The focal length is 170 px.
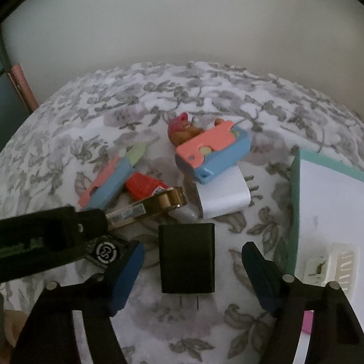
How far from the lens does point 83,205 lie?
0.483ft

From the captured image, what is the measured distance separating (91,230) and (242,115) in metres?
0.231

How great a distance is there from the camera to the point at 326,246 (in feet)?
0.376

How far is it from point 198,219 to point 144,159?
0.097 m

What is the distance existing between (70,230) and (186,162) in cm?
9.2

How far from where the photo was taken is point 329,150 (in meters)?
0.169

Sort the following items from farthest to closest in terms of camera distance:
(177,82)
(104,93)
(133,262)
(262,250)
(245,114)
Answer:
(104,93)
(177,82)
(245,114)
(262,250)
(133,262)

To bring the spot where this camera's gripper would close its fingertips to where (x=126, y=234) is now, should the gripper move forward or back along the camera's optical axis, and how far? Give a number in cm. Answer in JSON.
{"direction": "forward", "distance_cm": 2.7}

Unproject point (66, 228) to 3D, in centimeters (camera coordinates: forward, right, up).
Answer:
(6.9, -5.8, -2.1)

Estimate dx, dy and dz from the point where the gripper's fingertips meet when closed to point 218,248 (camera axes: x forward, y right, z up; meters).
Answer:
(0.010, 0.023, -0.009)

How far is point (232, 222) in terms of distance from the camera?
0.481ft

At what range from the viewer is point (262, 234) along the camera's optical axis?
0.136 meters

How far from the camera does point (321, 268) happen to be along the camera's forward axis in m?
0.090

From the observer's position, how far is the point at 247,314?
10.0cm

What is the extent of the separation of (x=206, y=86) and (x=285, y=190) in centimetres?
24.2

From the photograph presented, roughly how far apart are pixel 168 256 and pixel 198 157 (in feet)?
0.251

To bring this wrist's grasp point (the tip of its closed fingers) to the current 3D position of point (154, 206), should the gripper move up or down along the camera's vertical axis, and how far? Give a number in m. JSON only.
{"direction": "up", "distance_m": 0.029}

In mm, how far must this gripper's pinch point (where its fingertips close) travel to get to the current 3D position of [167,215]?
43

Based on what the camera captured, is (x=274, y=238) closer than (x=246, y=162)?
Yes

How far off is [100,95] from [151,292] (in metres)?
0.413

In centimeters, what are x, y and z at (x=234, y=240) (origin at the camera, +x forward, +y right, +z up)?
(13.8, 4.5, -5.0)

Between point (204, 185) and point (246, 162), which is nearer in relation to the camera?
point (204, 185)

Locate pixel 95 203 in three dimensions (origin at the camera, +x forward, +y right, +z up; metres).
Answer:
(0.147, -0.082, -0.018)

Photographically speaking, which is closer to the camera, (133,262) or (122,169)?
(133,262)

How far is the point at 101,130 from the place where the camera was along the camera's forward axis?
0.823 ft

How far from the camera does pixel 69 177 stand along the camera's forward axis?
0.206m

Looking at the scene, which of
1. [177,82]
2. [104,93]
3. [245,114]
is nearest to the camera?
[245,114]
